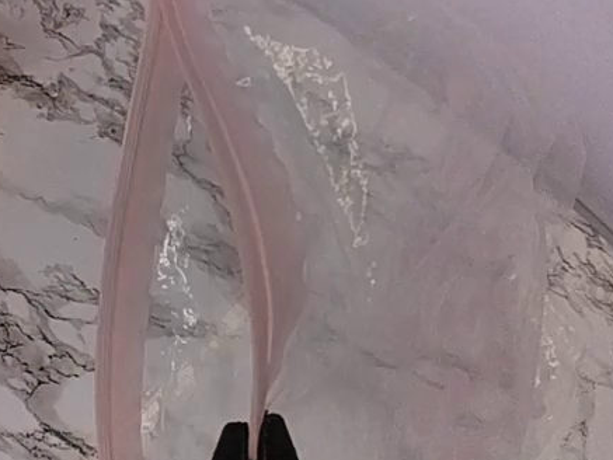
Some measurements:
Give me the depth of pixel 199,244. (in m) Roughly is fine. 0.34 m
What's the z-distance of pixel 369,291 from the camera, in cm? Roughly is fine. 35 cm
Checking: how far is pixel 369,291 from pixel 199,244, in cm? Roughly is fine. 13 cm
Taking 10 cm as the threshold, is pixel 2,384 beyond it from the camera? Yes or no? yes
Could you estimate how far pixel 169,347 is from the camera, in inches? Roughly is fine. 12 in
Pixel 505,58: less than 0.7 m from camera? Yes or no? yes
